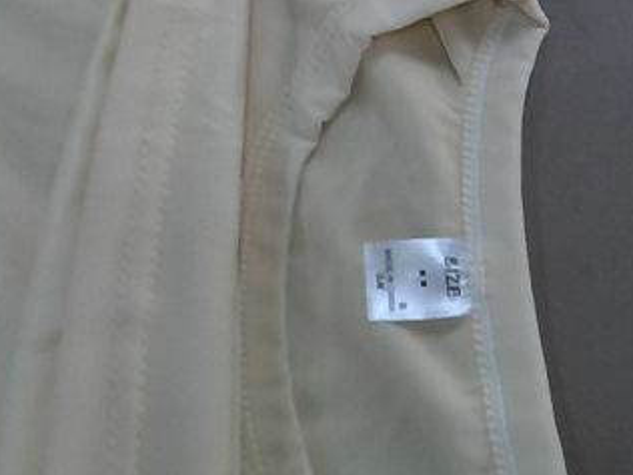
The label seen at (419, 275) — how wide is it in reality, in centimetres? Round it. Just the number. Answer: 3
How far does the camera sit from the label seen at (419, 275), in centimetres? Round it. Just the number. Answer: 23
